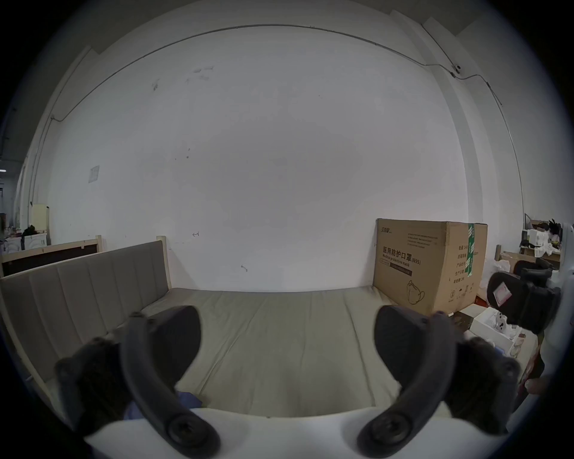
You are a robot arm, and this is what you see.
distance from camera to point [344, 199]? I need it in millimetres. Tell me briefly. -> Along the camera's viewing axis, point [344, 199] is 1087 mm out.
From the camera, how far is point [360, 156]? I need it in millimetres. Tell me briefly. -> The distance from the camera to point [360, 156] is 1070 mm.
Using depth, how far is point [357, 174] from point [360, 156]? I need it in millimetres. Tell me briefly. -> The actual distance between point [357, 174] and point [360, 156] is close to 145 mm.
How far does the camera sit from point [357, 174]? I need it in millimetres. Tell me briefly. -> Measured from the camera, point [357, 174] is 1079 mm away.
